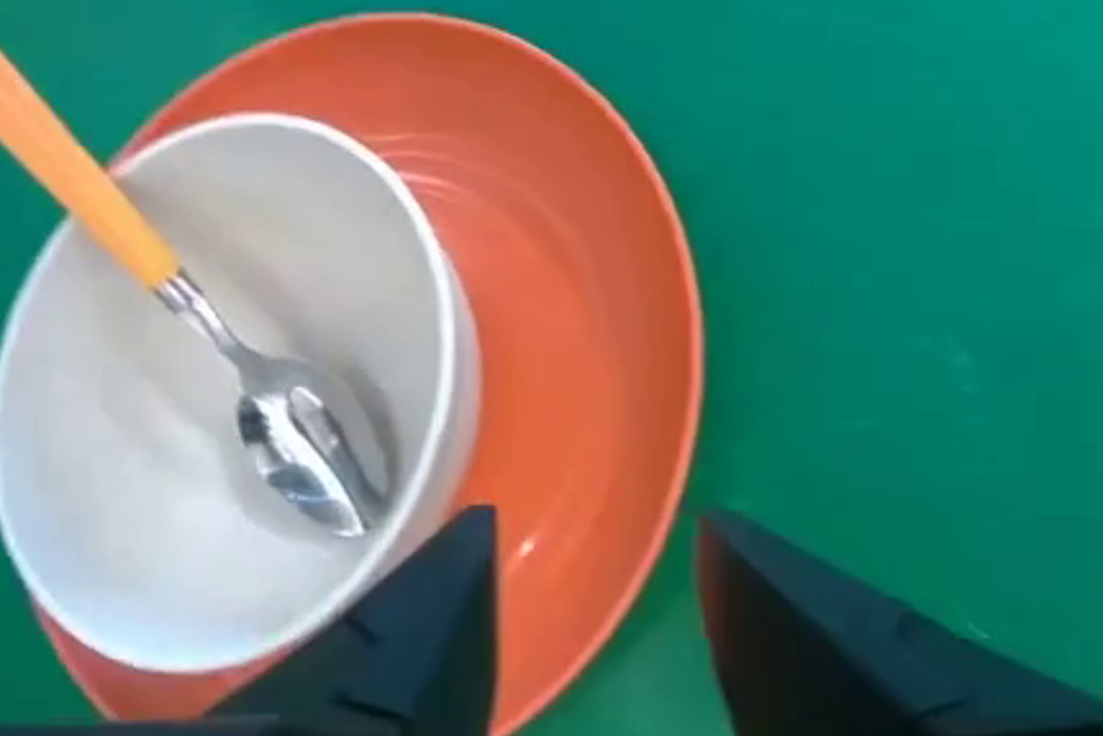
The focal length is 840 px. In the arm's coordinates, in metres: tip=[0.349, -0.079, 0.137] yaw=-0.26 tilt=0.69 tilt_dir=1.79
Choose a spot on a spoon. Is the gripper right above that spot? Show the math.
Spoon: pixel (144, 265)
Spot straight below the gripper: (752, 578)
Gap right in the image ≈ -0.157 m
Gap up in the image ≈ 0.088 m
Image right, in the arm's axes = (cos(yaw), sin(yaw)) = (cos(-0.26), sin(-0.26)) = (0.966, -0.257)
Image up, in the arm's axes = (-sin(yaw), cos(yaw)) = (0.257, 0.966)
Move = gap right × image right + gap up × image up = -0.157 × (0.966, -0.257) + 0.088 × (0.257, 0.966) = (-0.129, 0.125) m
Goal = tip + move = (0.349, -0.079) + (-0.129, 0.125) = (0.220, 0.046) m
Distance to move = √((-0.129)² + 0.125²) = 0.180 m
Lined up (within 0.02 m)? 0.180 ≥ 0.02, so no
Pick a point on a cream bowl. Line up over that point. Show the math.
Cream bowl: pixel (83, 519)
Spot straight below the gripper: (752, 578)
Gap right in the image ≈ -0.188 m
Gap up in the image ≈ 0.017 m
Image right, in the arm's axes = (cos(yaw), sin(yaw)) = (cos(-0.26), sin(-0.26)) = (0.966, -0.257)
Image up, in the arm's axes = (-sin(yaw), cos(yaw)) = (0.257, 0.966)
Move = gap right × image right + gap up × image up = -0.188 × (0.966, -0.257) + 0.017 × (0.257, 0.966) = (-0.177, 0.065) m
Goal = tip + move = (0.349, -0.079) + (-0.177, 0.065) = (0.172, -0.014) m
Distance to move = √((-0.177)² + 0.065²) = 0.189 m
Lined up to begin with (within 0.02 m)? 0.189 ≥ 0.02, so no
